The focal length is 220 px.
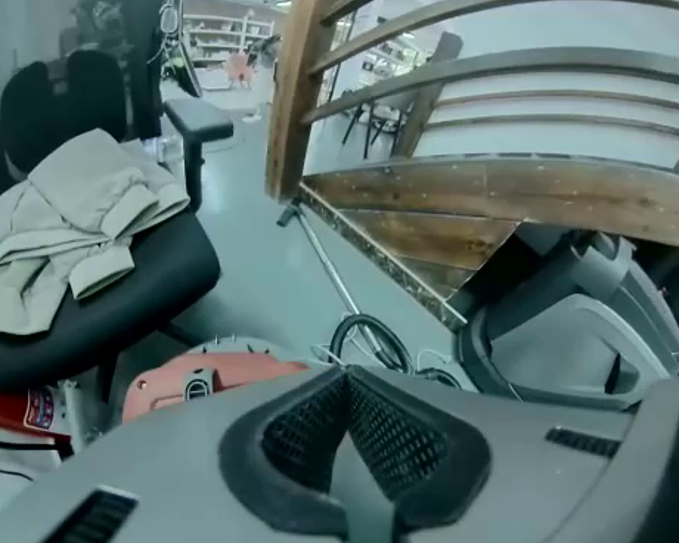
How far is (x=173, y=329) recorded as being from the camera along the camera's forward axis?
57.0cm

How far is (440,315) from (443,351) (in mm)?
171

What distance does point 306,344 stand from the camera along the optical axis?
0.80 meters

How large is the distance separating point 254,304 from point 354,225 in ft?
2.06

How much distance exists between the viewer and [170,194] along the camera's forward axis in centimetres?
36.2

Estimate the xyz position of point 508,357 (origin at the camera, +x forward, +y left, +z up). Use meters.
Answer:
(0.691, -0.621, -0.329)

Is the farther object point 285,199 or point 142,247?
point 285,199

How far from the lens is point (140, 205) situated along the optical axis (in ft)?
1.04

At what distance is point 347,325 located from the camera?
0.77 metres

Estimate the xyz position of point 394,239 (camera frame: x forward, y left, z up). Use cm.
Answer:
(100.4, -25.4, 14.5)

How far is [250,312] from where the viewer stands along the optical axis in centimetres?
81.4

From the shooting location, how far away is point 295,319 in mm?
849

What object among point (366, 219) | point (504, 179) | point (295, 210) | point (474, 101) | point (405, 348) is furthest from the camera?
point (474, 101)

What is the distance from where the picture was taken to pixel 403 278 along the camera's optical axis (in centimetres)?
105.2

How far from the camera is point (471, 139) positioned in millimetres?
1605

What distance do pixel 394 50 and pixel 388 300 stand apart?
5065 millimetres

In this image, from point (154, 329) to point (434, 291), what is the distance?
0.99 m

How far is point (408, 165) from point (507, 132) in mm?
1430

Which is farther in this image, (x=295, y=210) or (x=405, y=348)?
(x=295, y=210)

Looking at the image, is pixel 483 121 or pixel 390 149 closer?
pixel 483 121

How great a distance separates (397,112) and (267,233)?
190.9cm

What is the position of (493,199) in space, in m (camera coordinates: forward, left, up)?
(0.641, -0.519, 0.235)

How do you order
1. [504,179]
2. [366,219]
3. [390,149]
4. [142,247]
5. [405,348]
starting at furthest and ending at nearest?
1. [390,149]
2. [366,219]
3. [405,348]
4. [504,179]
5. [142,247]
